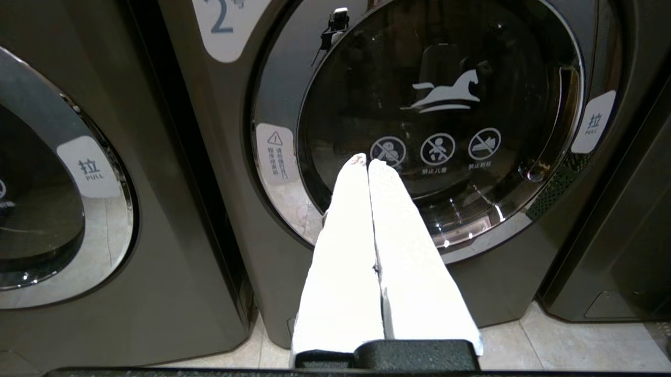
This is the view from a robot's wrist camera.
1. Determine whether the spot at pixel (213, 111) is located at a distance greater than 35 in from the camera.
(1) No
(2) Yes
1
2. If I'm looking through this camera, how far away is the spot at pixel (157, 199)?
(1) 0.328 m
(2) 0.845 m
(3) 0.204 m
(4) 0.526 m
4
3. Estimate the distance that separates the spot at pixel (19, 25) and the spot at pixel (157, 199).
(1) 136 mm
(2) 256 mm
2
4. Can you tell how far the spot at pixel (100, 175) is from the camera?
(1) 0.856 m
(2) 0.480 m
2
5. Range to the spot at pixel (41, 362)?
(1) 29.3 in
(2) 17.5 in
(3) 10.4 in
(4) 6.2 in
1
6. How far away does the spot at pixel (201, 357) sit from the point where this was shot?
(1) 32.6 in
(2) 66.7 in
1
